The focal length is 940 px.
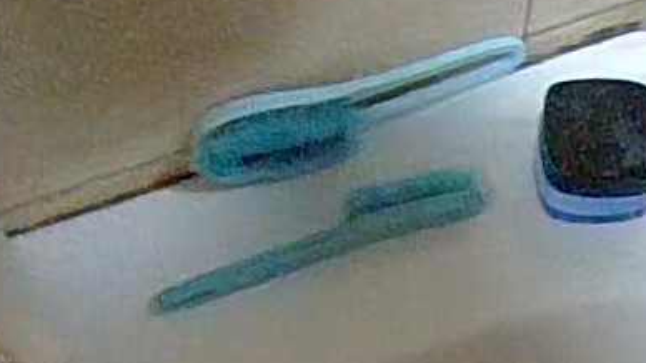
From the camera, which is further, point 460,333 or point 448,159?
point 448,159

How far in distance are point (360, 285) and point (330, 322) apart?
24 millimetres

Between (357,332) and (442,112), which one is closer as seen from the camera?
(357,332)

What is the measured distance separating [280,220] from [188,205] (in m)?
0.053

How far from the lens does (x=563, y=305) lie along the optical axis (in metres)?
0.482

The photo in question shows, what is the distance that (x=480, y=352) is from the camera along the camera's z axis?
1.598ft

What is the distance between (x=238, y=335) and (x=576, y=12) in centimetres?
26.7

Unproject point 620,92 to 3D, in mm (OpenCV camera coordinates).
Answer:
(156, -46, 479)

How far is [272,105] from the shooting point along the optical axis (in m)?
0.490

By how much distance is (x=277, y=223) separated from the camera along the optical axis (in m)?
0.554

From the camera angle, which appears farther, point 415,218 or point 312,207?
point 312,207

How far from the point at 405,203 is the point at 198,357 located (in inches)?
5.12

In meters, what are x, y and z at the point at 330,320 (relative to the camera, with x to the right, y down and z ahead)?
(0.004, 0.071, 0.487)

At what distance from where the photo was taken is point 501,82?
0.544 m

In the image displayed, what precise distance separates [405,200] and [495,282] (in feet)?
0.208

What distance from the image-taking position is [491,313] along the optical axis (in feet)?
1.589

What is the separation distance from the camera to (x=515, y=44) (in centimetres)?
53.6

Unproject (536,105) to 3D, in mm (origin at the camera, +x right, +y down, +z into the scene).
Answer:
(127, -45, 548)

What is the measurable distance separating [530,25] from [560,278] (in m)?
0.153

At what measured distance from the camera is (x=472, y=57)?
1.738ft

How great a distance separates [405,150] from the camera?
0.533 m
